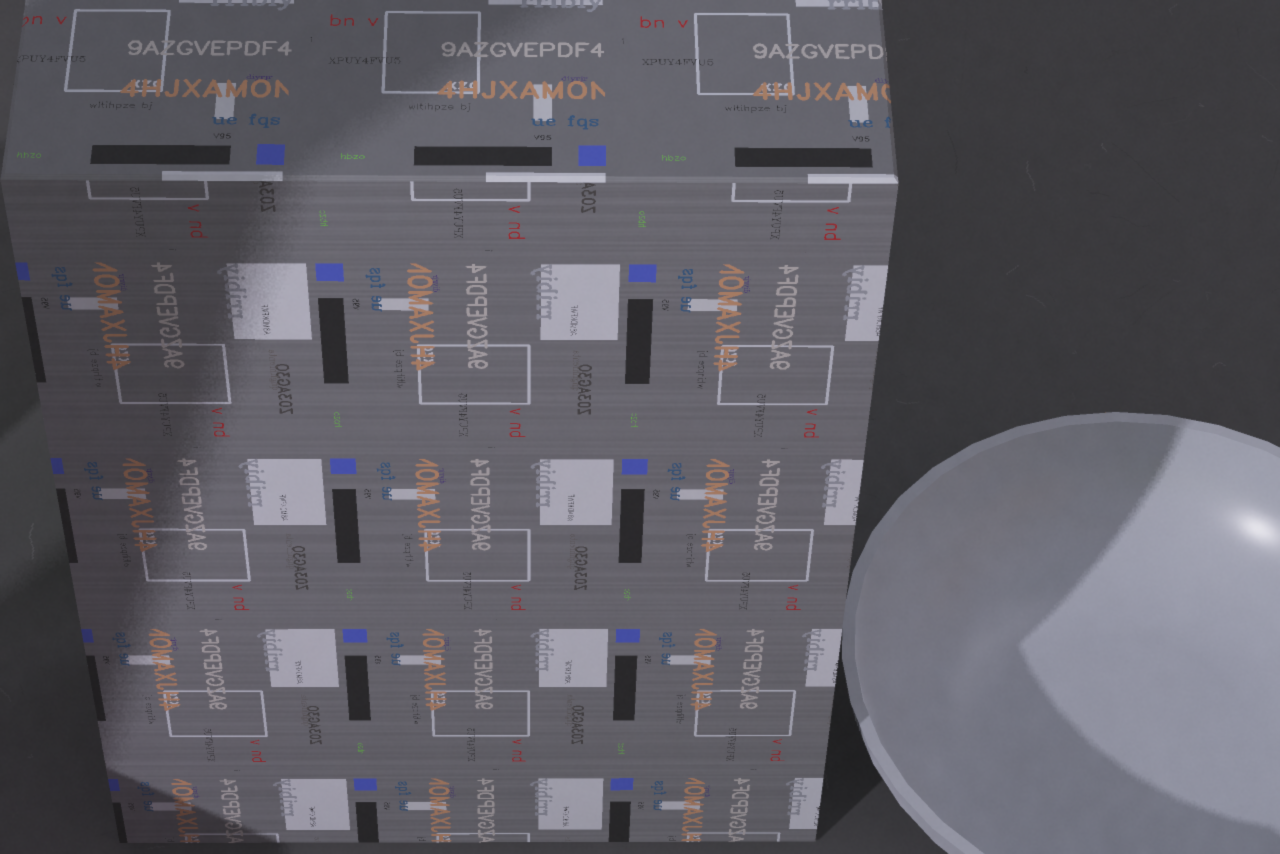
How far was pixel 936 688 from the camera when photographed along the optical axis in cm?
79.6

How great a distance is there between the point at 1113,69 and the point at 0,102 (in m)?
0.313

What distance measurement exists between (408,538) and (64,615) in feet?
0.532

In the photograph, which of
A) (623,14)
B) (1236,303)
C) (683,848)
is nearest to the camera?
(623,14)

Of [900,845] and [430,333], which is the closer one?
[430,333]

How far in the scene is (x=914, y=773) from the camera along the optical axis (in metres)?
0.771

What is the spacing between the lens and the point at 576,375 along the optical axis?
64.3cm

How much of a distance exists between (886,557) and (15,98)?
26.9 cm

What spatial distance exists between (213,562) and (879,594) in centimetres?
17.8

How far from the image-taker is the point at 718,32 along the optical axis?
0.625 m

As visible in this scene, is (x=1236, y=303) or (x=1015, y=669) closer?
(x=1015, y=669)

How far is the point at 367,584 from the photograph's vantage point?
695 millimetres

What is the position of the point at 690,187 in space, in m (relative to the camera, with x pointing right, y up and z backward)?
(0.009, 0.044, -0.602)

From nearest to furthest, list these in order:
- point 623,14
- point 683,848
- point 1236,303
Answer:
point 623,14 < point 683,848 < point 1236,303

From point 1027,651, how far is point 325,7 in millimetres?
274

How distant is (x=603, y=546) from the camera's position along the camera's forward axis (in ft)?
2.250

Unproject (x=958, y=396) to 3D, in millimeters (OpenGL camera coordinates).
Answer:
(83, 8, -864)

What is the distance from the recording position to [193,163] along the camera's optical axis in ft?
1.968

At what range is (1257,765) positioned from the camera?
31.09 inches

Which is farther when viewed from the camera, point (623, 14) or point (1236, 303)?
point (1236, 303)

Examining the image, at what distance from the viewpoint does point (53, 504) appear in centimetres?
83.4

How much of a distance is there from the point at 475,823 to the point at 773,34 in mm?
228

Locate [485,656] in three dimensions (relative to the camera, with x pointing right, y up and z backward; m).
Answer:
(-0.033, -0.050, -0.716)
